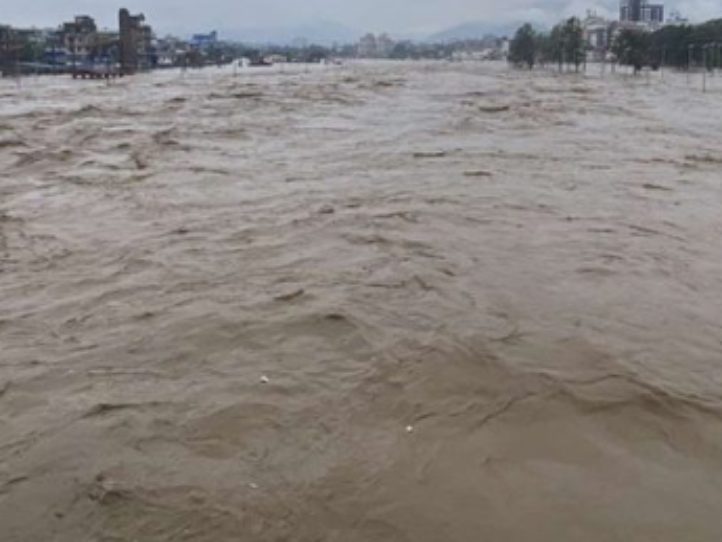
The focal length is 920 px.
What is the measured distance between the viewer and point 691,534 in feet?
12.1

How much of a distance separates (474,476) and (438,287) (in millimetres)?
3431

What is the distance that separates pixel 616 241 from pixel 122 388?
5.91 metres

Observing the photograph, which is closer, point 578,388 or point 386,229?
point 578,388

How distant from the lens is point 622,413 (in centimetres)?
496

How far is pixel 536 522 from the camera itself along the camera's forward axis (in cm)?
382

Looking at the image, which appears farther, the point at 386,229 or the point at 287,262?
the point at 386,229

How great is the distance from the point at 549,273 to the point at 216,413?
4.03m

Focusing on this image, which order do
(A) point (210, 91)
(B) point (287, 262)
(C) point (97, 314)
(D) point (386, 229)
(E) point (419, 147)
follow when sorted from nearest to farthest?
(C) point (97, 314) < (B) point (287, 262) < (D) point (386, 229) < (E) point (419, 147) < (A) point (210, 91)

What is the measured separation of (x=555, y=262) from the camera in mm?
8511

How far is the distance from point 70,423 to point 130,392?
490mm

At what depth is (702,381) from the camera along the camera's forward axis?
5422 millimetres

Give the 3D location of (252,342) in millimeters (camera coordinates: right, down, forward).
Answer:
(-720, 474, 6185)

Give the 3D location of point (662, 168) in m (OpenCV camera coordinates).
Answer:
(5.46, -1.85, 16.41)

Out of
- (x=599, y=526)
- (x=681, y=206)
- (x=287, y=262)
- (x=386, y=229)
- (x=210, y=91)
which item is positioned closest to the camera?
(x=599, y=526)

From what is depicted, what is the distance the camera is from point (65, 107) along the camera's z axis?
35.2 meters

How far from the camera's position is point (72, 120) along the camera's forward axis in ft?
93.1

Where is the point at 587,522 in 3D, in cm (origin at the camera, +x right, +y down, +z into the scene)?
(95, 105, 382)

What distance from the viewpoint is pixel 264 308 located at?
7004 mm

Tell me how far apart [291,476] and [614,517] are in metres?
1.44

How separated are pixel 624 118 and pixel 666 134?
6261 millimetres

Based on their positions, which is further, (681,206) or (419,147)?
(419,147)

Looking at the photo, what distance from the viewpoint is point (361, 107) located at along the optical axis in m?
34.6
